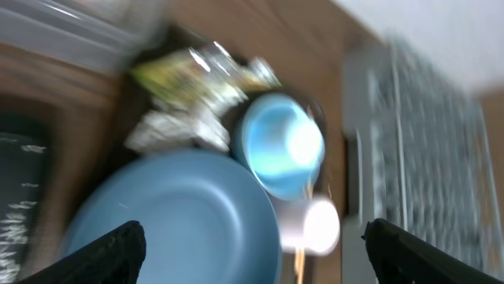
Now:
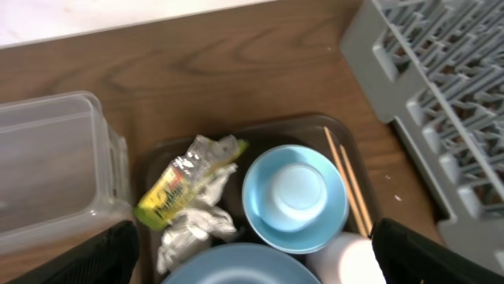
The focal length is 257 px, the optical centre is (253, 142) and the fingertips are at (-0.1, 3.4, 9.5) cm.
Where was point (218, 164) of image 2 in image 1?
[232, 84]
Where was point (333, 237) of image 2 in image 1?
[298, 196]
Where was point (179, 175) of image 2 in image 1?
[195, 71]
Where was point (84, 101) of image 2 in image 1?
out of view
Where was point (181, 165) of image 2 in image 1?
[197, 61]
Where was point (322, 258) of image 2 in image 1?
[285, 210]
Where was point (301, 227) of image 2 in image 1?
[275, 176]
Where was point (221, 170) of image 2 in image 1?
[233, 92]
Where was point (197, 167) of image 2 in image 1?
[211, 74]
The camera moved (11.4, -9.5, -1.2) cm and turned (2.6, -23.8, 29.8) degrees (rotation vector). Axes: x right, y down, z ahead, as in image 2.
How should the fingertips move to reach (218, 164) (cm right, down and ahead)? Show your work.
Same point in image 1: (232, 84)
Lens distortion: small
Corrected for the turn = (232, 84) rotated by (-2.6, 23.8, -29.8) degrees = (312, 85)
Shift in x = 312 - 218 = 94 px
Pixels from centre = 312 - 253 = 59 px
Depth = (focal length * move right - pixels from centre * move ahead) / shift = (257 * 11.4 - 59 * (-1.2)) / 94 = (2929.8 - (-70.8)) / 94 = 3000.6 / 94 = 31.9 cm
Right of the camera = (x - centre x) * depth / focal length = (218 - 253) * 31.9 / 257 = -4.3 cm
Down from the camera = (y - centre y) * depth / focal length = (164 - 142) * 31.9 / 257 = 2.7 cm
From the fingertips = (right, down, depth) - fingertips = (-4.3, 2.7, 31.9) - (-0.1, 3.4, 9.5) = (-4.2, -0.7, 22.4) cm
Between the fingers? no
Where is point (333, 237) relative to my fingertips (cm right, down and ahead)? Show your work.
Same point in image 1: (298, 196)
Lens distortion: small
Corrected for the turn = (298, 196) rotated by (-2.6, 23.8, -29.8) degrees = (452, 153)
Shift in x = 452 - 333 = 119 px
Pixels from centre = 452 - 253 = 199 px
Depth = (focal length * move right - pixels from centre * move ahead) / shift = (257 * 11.4 - 199 * (-1.2)) / 119 = (2929.8 - (-238.8)) / 119 = 3168.6 / 119 = 26.6 cm
Right of the camera = (x - centre x) * depth / focal length = (333 - 253) * 26.6 / 257 = 8.3 cm
Down from the camera = (y - centre y) * depth / focal length = (237 - 142) * 26.6 / 257 = 9.8 cm
From the fingertips = (right, down, depth) - fingertips = (8.3, 9.8, 26.6) - (-0.1, 3.4, 9.5) = (8.4, 6.4, 17.1) cm
Between the fingers? no
